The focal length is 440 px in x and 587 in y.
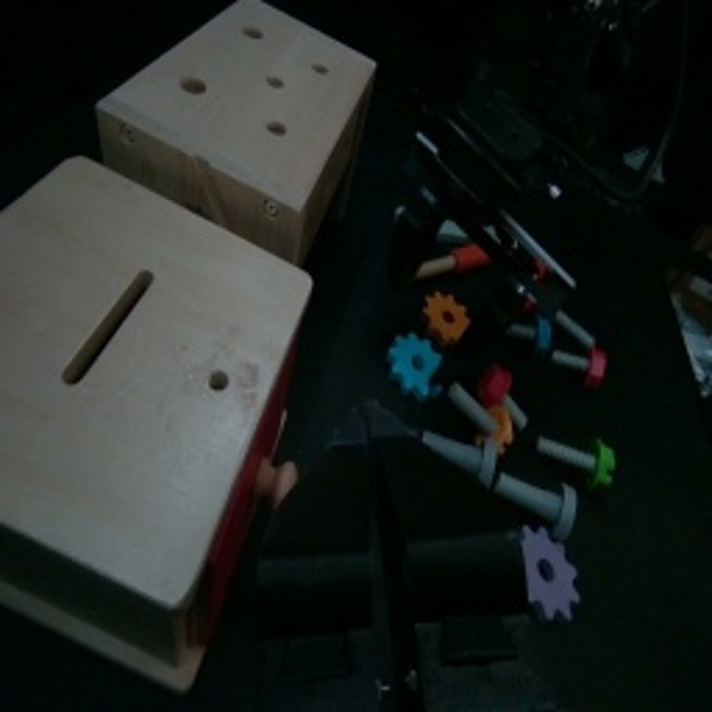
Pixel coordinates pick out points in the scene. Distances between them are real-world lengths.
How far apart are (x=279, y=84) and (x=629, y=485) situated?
1.112 ft

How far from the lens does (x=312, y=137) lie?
0.888 ft

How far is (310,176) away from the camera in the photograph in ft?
0.813

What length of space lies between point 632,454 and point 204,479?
336 mm

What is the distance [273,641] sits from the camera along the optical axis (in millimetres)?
70

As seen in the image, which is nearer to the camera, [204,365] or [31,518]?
[31,518]

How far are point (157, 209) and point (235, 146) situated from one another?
5.3cm

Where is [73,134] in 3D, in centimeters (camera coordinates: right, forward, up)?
(-26.0, 39.6, 15.5)

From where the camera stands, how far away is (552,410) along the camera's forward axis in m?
0.350

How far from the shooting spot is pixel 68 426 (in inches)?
6.09

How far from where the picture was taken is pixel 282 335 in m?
0.201

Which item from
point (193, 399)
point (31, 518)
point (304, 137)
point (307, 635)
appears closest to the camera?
point (307, 635)

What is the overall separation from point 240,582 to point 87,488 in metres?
0.098

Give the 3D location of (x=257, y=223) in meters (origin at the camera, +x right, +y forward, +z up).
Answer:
(-0.056, 0.242, 0.057)

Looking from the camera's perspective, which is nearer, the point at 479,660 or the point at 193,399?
the point at 479,660

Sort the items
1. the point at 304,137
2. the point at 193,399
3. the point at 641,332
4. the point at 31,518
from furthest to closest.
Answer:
the point at 641,332 → the point at 304,137 → the point at 193,399 → the point at 31,518

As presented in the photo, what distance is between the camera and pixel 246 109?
0.268 meters

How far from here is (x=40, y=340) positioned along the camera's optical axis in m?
0.169

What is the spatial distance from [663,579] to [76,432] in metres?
0.349

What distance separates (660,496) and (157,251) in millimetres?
371

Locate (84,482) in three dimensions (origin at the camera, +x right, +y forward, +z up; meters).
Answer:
(-0.092, 0.147, -0.031)

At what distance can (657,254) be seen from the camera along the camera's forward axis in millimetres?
544

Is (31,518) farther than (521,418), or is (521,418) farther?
(521,418)
